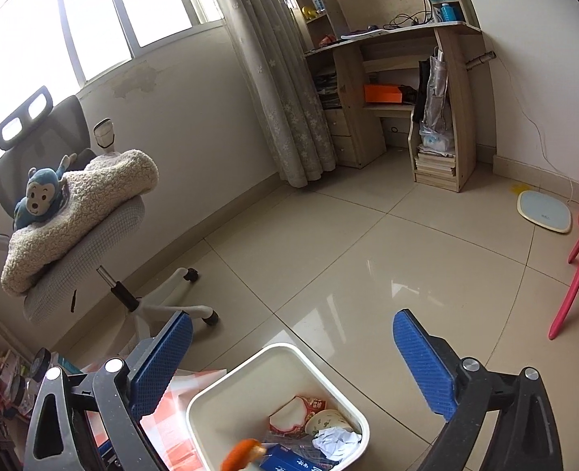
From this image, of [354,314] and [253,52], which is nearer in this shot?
[354,314]

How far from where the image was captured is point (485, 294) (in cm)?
52.9

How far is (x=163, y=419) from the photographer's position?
0.30 meters

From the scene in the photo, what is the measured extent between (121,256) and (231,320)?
2.613 ft

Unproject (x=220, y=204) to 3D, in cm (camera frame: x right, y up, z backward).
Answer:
(-39.2, 17.7, -137.3)

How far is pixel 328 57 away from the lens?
1105 mm

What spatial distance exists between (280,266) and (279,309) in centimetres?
20.5

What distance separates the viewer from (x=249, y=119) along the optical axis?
1.30 meters

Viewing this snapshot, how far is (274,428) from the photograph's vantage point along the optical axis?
39.8 centimetres

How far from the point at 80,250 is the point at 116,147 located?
79.8cm

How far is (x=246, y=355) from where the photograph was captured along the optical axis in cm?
67.3

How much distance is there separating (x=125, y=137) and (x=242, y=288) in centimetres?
93.1

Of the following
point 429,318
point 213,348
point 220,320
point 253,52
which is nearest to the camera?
point 429,318

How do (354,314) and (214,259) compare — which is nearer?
(354,314)

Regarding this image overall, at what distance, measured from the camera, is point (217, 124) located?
3.988 feet

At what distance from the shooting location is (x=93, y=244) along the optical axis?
44.1 cm

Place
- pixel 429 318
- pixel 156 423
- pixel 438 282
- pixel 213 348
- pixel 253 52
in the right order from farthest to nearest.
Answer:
pixel 253 52 > pixel 213 348 > pixel 438 282 > pixel 429 318 > pixel 156 423

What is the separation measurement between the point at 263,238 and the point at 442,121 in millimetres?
919

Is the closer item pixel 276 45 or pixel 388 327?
pixel 388 327

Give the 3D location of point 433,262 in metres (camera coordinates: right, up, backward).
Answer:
(0.458, -0.081, -0.698)

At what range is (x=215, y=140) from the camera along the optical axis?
4.072 ft

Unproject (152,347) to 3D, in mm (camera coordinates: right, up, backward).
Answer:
(-52, -42, -77)

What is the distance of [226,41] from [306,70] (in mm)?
504
